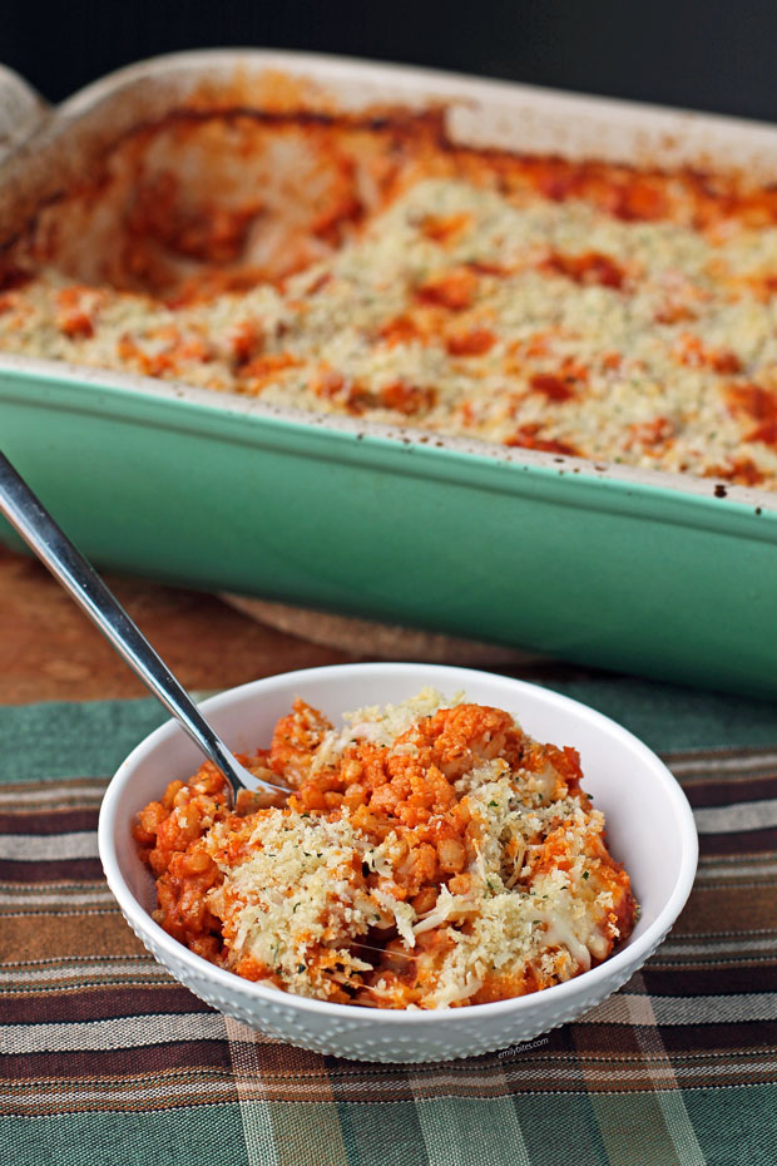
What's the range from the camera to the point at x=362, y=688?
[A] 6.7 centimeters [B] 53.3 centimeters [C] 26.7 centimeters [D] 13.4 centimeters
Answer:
B
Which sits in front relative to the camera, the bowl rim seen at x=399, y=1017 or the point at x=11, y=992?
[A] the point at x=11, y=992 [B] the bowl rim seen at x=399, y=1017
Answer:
B
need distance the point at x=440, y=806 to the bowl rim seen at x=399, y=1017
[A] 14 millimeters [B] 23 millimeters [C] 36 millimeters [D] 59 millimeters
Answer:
D
